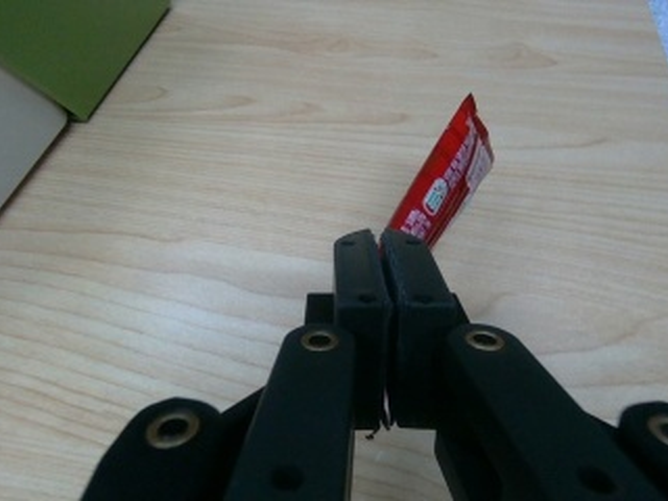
Camera distance of pixel x=395, y=479, in millimeters?
140

Roughly how far is the red sachet at x=447, y=182 from pixel x=658, y=105 in the actual scene, in millimeters?
165

How much larger is the depth of pixel x=99, y=65 than that of pixel x=140, y=349, in millimeters?
75

farther from camera: the red sachet at x=447, y=182 than pixel x=658, y=105? Write 1 for yes and 0 for no.
0

Is pixel x=595, y=218 more remote from the camera than pixel x=86, y=74? Write 1 for yes and 0 for no.
0

Looking at this photo, what's the depth of pixel x=447, y=456, in millimeters?
76

